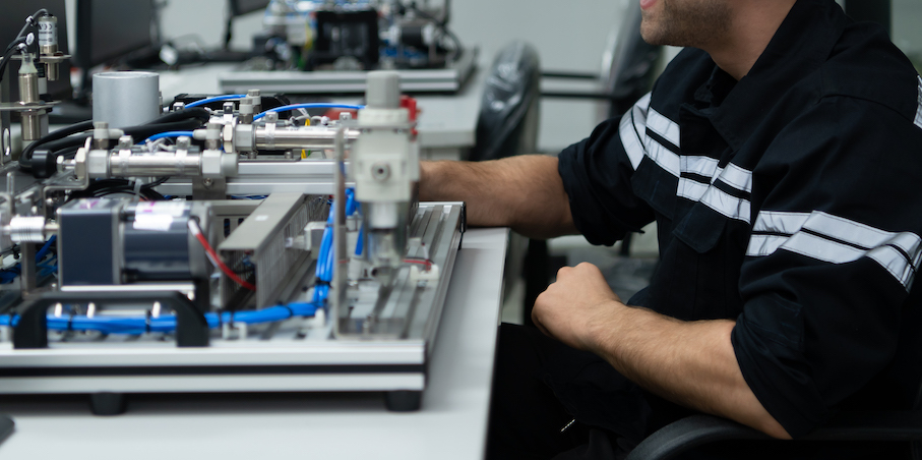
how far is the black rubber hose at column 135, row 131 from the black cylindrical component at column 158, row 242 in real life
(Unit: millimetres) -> Estimated: 220 mm.
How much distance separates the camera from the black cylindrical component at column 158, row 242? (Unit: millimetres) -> It's about 1028 mm away.
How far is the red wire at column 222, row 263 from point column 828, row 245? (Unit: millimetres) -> Somewhere around 558 mm.
